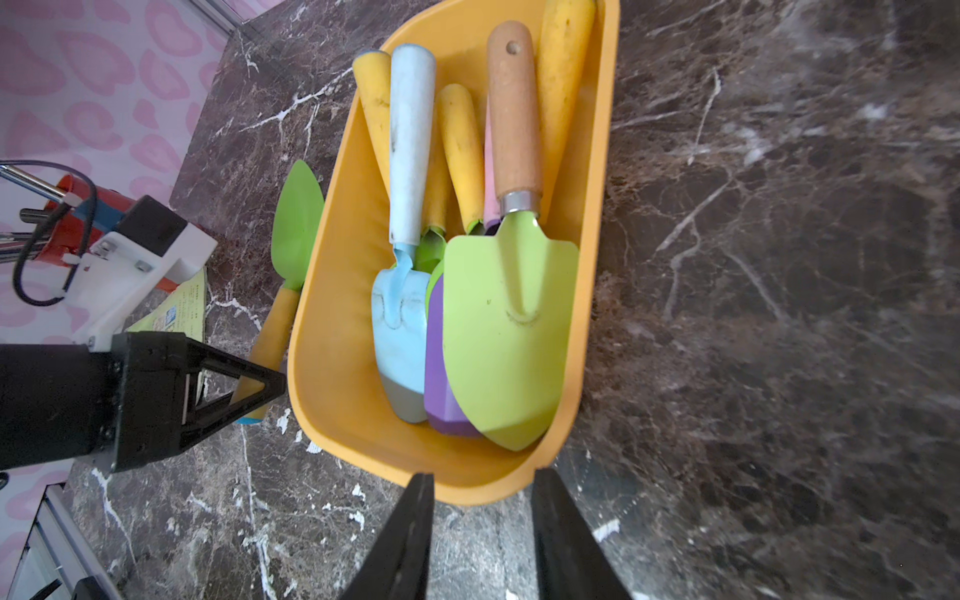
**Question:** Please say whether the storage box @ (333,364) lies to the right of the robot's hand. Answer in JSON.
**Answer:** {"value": false}

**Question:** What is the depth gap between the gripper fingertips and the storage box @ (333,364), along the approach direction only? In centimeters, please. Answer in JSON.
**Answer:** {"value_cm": 10.6}

